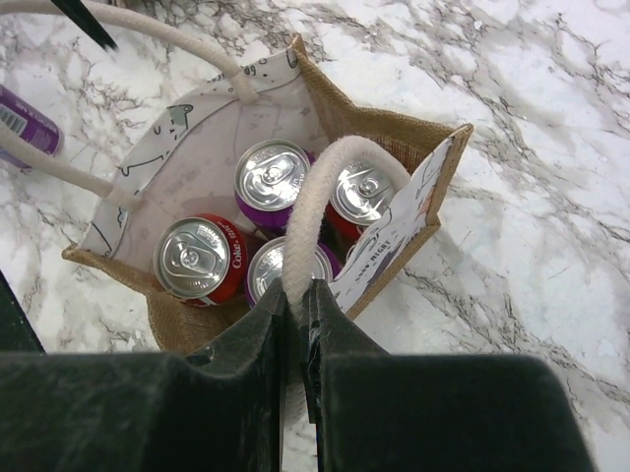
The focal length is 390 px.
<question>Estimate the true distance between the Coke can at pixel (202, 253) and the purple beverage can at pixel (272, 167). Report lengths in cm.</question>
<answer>7.5 centimeters.</answer>
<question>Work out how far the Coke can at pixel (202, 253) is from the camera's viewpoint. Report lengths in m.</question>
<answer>0.257 meters.</answer>
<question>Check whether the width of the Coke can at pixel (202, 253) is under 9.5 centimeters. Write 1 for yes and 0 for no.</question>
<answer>1</answer>
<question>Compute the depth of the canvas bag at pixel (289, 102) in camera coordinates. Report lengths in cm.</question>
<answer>29.1 centimeters.</answer>
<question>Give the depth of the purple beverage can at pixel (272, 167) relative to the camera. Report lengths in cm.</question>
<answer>26.8 centimeters.</answer>
